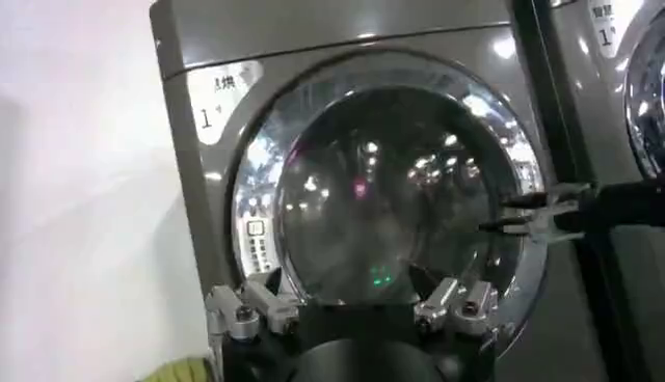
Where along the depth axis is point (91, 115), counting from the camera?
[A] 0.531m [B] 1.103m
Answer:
[B]
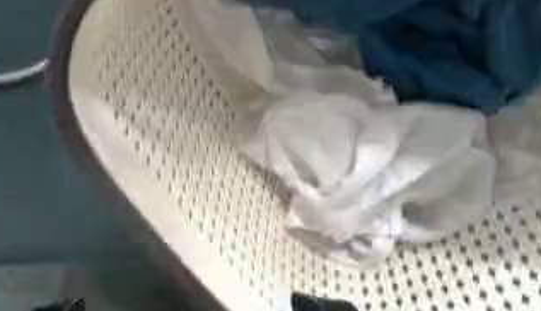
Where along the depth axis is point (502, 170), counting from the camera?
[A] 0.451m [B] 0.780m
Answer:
[A]
